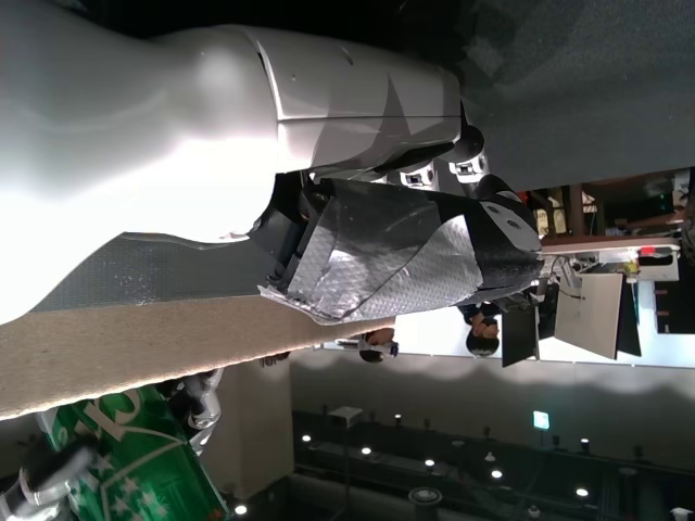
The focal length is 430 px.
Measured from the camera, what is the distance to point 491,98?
0.223 metres

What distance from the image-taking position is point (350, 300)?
12.0 centimetres

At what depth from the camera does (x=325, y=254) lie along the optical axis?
109 mm

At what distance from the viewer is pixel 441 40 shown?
0.180 m
